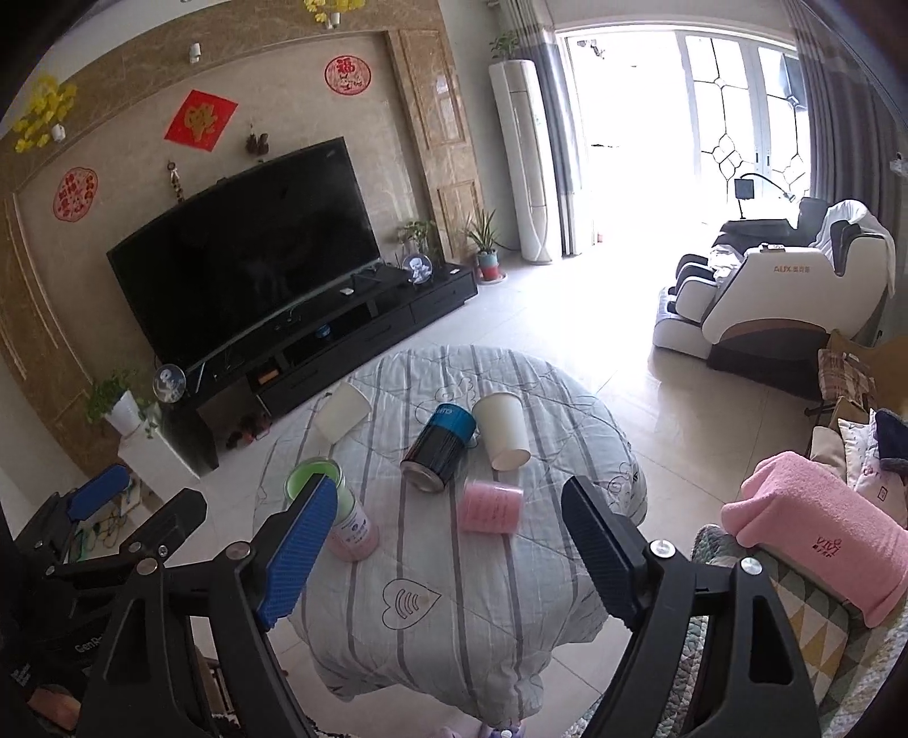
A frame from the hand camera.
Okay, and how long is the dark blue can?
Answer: 12.6 centimeters
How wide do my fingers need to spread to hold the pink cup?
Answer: 6.9 centimeters
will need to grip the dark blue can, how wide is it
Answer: 6.5 centimeters
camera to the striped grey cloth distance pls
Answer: 29.3 centimeters
